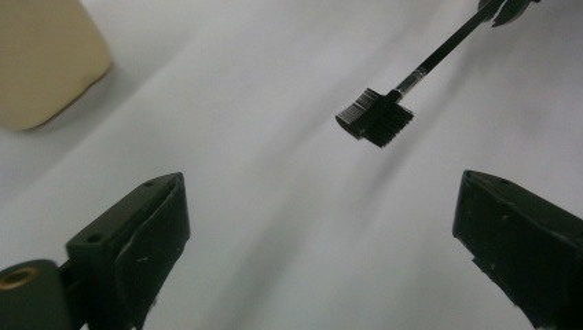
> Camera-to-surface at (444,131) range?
202 millimetres.
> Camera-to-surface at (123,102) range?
197 millimetres.
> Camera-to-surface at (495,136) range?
203 millimetres.
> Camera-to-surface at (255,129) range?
194 millimetres.
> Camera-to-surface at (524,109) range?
214 millimetres.
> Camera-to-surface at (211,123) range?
195 millimetres.
